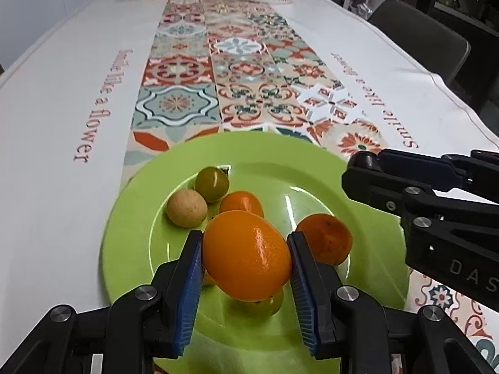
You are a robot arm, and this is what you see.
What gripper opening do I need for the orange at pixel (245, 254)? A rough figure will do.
38 millimeters.

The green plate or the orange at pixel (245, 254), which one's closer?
The orange.

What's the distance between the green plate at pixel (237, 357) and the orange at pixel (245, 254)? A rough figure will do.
84 millimeters.

